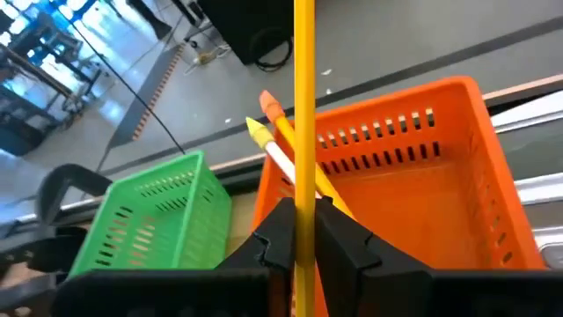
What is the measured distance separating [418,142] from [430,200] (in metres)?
0.035

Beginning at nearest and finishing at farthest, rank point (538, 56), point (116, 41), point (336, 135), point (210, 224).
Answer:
point (336, 135) → point (210, 224) → point (538, 56) → point (116, 41)

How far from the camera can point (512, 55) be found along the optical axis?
1.103m

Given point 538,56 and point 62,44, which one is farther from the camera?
point 62,44

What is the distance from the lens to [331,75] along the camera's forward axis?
1589 mm

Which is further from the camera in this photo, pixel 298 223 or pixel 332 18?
pixel 332 18

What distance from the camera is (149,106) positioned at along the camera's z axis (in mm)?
2715

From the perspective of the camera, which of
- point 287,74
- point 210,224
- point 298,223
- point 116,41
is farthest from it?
point 116,41

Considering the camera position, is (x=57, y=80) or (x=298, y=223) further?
(x=57, y=80)

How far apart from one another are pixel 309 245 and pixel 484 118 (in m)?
0.095

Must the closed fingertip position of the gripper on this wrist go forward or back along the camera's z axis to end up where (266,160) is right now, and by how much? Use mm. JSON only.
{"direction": "forward", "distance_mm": 66}

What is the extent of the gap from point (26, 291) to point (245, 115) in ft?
5.315

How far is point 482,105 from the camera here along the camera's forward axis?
0.126 m

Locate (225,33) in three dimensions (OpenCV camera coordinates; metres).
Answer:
(-0.355, -0.834, 1.885)

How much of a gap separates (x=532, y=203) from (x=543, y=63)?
1.290 metres

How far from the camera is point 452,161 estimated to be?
0.548 feet

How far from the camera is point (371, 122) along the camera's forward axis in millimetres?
167

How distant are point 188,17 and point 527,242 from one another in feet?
11.113

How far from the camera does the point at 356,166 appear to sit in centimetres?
19.8

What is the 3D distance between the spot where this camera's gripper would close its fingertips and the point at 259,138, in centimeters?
7.6

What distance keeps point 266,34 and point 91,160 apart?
2.058 meters

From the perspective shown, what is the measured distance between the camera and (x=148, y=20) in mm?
3828

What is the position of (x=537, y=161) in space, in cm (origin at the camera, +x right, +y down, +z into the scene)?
(11.3, 0.1, 12.3)

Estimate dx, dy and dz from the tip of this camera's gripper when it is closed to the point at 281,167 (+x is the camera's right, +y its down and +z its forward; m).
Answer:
(-0.009, -0.014, 0.055)

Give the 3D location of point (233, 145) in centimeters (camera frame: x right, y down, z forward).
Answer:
(-26.9, -8.3, 168.5)

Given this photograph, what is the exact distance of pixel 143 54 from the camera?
3.756 m

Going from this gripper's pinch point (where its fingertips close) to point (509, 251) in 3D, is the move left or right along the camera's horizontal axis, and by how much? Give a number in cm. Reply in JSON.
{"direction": "right", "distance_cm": 7.3}
